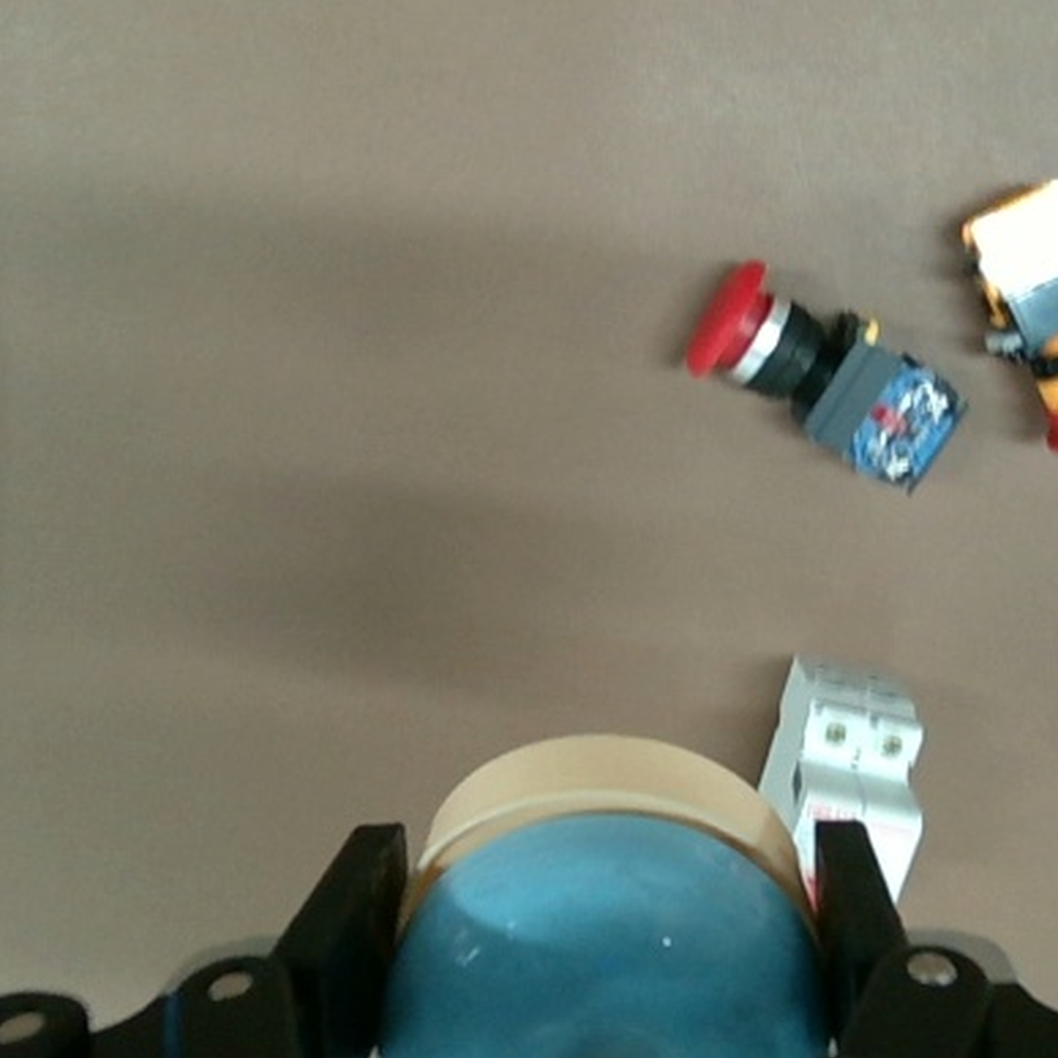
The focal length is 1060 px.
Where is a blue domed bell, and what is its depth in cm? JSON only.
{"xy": [595, 958], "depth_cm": 12.2}
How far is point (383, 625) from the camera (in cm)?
35.1
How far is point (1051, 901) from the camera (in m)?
0.381
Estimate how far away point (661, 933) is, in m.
0.124
